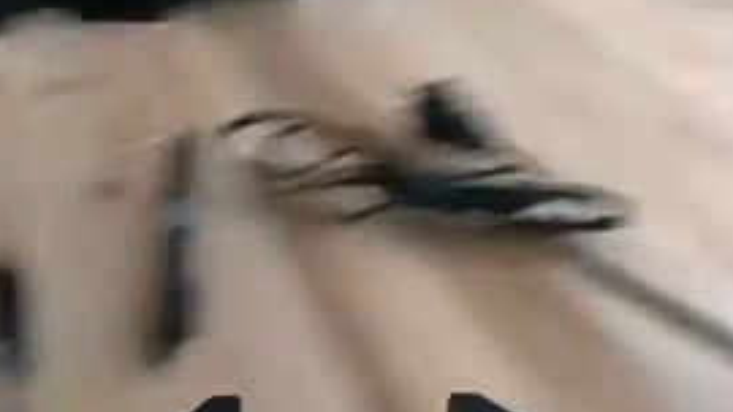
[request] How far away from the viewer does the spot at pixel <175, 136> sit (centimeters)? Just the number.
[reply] 38
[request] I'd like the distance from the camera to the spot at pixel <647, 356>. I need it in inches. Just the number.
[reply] 11
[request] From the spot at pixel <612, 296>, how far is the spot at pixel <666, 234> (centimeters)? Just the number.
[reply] 5
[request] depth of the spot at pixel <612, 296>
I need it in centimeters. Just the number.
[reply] 30
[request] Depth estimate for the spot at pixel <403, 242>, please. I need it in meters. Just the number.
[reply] 0.32
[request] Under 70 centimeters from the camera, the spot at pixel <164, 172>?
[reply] yes
